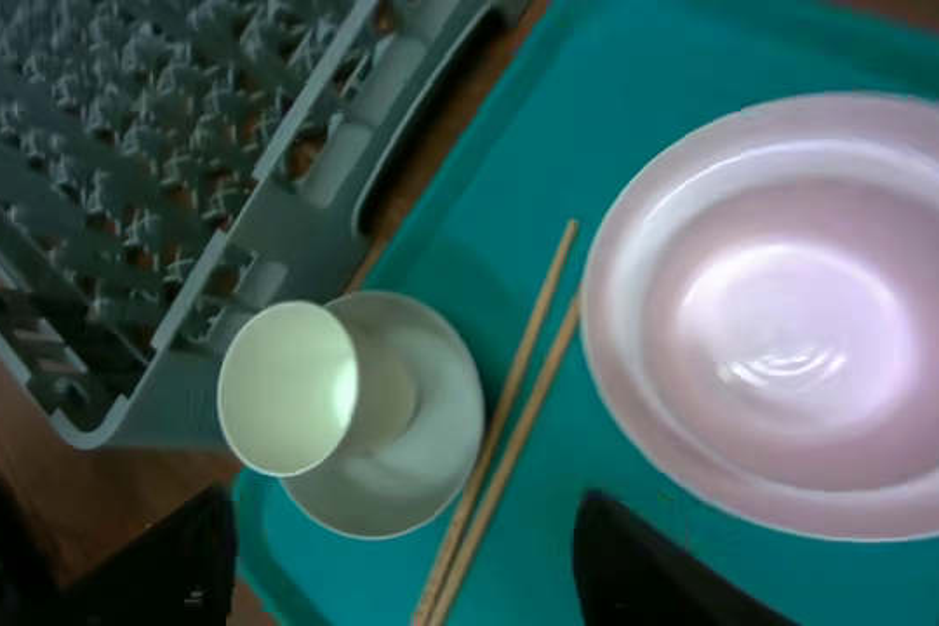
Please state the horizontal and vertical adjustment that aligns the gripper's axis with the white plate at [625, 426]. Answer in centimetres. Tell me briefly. Go 9.8 centimetres right and 8.0 centimetres down.
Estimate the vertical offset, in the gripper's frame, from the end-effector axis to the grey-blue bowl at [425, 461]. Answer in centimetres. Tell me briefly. You'd move 13.0 centimetres down.
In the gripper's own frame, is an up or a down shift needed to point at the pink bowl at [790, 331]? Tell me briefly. It's down.
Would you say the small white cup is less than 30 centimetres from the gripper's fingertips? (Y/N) Y
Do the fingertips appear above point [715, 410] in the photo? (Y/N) N.
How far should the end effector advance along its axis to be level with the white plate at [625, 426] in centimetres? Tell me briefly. Roughly 13.5 centimetres.
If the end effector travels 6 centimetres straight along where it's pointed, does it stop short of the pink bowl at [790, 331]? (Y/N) Y
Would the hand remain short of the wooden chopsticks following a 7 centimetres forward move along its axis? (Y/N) Y
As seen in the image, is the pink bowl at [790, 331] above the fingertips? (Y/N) Y.
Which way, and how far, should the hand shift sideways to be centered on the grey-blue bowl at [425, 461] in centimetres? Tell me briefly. About 1.1 centimetres right.
